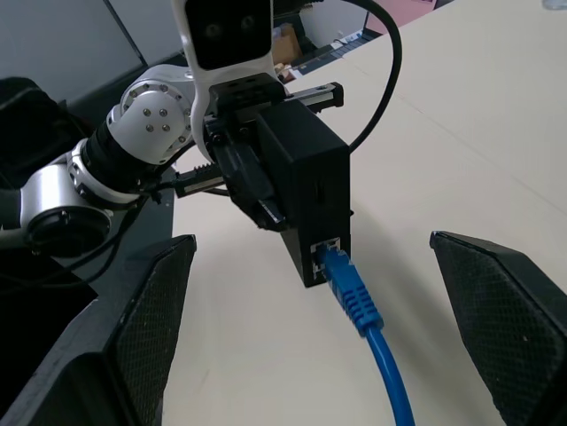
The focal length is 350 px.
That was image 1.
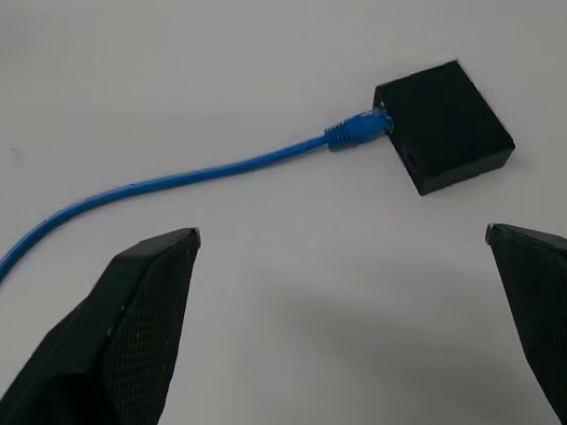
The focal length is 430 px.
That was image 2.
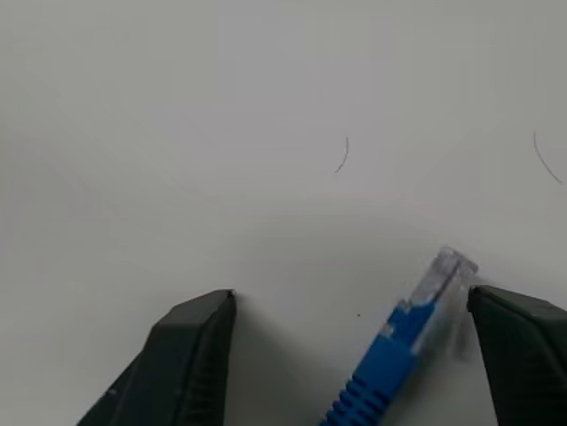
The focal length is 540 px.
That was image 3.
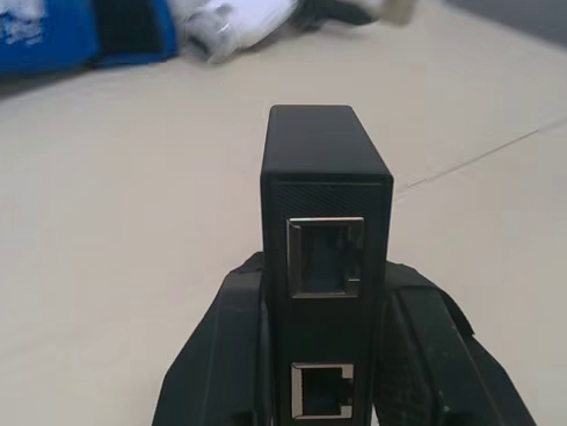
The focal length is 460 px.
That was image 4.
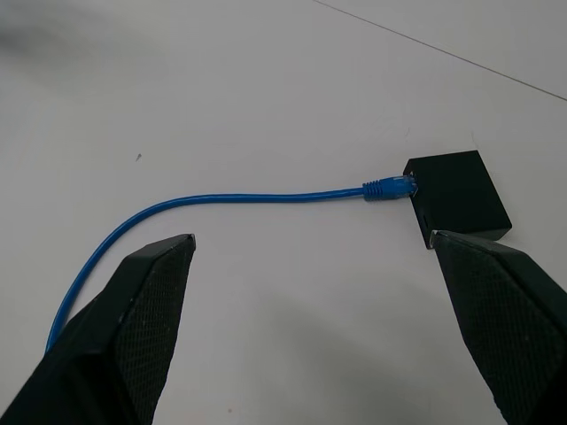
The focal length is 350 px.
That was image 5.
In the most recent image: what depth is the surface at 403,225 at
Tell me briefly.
Around 19.4 cm.
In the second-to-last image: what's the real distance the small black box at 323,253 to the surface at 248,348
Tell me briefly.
My estimate is 1.9 cm.
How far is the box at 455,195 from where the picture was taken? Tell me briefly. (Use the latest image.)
Roughly 18.0 cm.
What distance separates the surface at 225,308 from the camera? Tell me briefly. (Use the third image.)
8.6 cm or so.
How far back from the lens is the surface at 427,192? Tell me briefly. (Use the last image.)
The camera is 18.2 cm from the surface at 427,192.
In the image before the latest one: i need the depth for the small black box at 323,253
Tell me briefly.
The camera is 7.2 cm from the small black box at 323,253.
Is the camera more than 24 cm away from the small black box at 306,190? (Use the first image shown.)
No
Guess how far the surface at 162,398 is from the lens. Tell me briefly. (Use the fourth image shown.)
That's 6.0 cm.
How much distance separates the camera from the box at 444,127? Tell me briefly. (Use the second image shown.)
Around 17.4 cm.
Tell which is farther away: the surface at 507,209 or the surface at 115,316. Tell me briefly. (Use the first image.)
The surface at 507,209 is the farther one.
